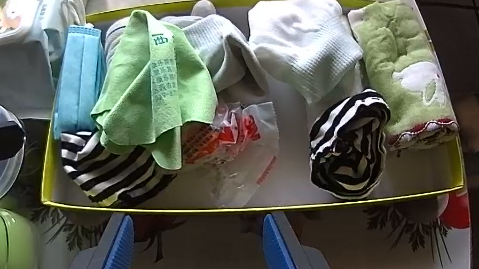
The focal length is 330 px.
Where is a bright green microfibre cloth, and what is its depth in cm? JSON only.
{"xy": [151, 82], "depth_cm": 17.7}
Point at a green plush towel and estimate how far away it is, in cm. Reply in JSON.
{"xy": [402, 71], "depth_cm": 19.2}
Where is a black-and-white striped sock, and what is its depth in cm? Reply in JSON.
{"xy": [111, 170], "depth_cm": 20.2}
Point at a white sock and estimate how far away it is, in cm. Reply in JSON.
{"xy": [304, 45], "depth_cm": 19.8}
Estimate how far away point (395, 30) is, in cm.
19.8
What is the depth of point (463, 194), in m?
0.19
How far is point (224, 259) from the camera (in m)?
0.20
